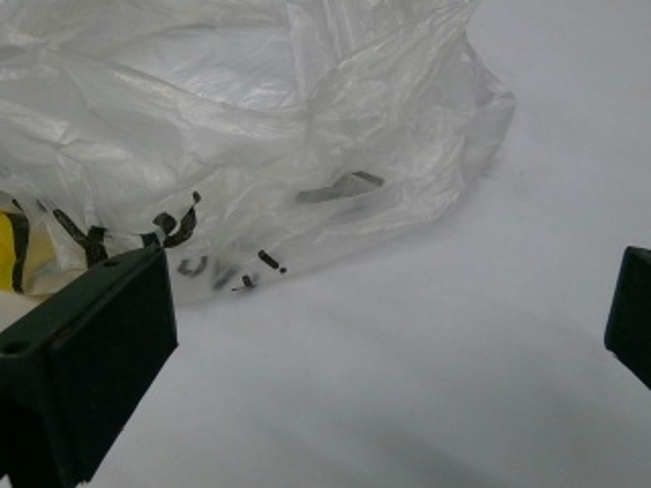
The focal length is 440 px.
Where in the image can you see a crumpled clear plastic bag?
(202, 131)

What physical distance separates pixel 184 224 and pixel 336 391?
80 millimetres

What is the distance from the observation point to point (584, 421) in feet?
0.423

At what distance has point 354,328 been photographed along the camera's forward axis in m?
0.159

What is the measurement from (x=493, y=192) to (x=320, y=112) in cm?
9.4

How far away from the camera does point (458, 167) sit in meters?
0.201

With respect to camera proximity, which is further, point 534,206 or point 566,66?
point 566,66

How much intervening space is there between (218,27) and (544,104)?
0.798 ft

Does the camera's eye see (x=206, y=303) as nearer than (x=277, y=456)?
No

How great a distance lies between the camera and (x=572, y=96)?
0.770 ft

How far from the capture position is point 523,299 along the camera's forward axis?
0.158 m

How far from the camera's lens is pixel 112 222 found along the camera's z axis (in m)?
0.157

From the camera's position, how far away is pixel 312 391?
146mm

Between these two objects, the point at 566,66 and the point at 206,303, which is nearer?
the point at 206,303

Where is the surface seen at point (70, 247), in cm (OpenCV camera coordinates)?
(-8.4, 0.1, 15.0)

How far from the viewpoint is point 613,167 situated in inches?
7.73

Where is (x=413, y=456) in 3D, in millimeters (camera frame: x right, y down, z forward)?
(26, 63, 129)

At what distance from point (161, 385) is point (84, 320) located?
9.8 cm
